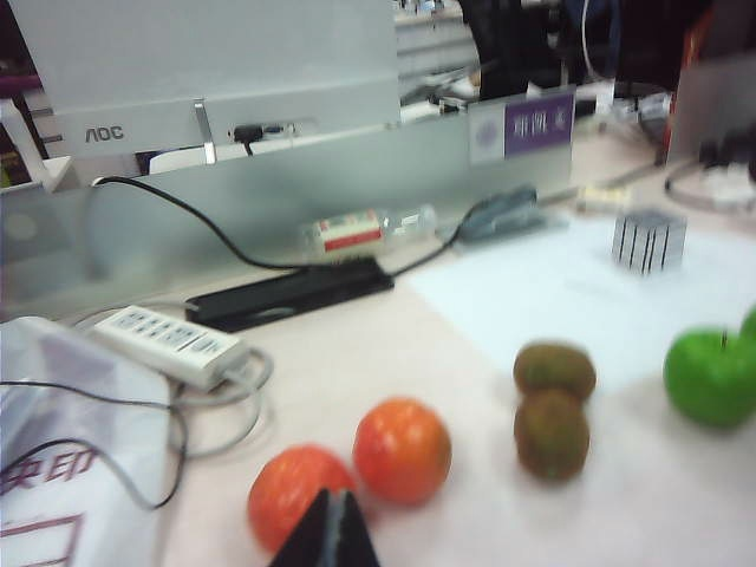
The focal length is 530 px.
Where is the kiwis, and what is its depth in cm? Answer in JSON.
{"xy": [552, 434], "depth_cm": 41.1}
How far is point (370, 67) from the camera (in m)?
0.846
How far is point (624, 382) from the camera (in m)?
0.514
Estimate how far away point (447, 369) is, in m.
0.555
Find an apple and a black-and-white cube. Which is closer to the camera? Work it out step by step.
Apple: pixel (709, 376), depth ~ 42.9 cm
Black-and-white cube: pixel (649, 240), depth ~ 64.8 cm
Comparison: 42.9 < 64.8
Closer to the camera: apple
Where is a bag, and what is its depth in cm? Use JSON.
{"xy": [59, 449], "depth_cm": 46.0}
